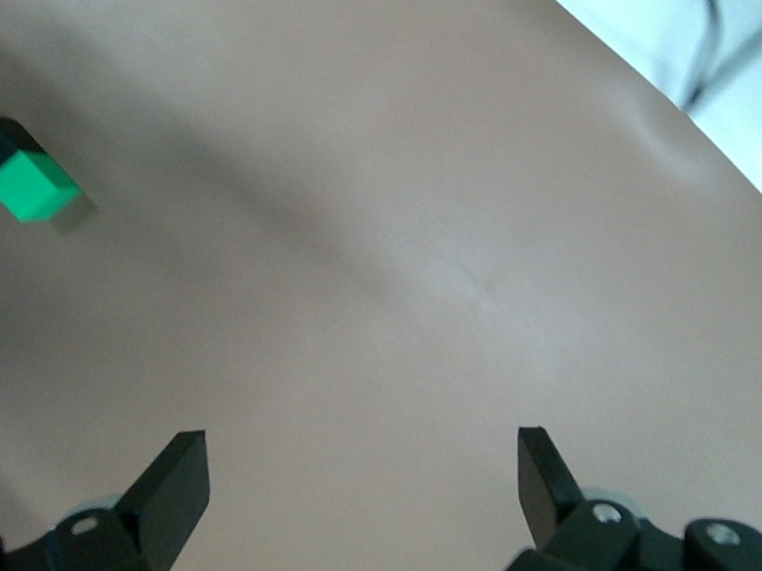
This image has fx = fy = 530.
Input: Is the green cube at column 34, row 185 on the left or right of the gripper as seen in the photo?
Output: Left.
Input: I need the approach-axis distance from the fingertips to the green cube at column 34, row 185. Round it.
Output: 21 centimeters.
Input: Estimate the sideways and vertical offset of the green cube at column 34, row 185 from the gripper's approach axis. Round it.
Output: Left: 24 centimeters, up: 8 centimeters.
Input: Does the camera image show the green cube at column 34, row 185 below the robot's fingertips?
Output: No.
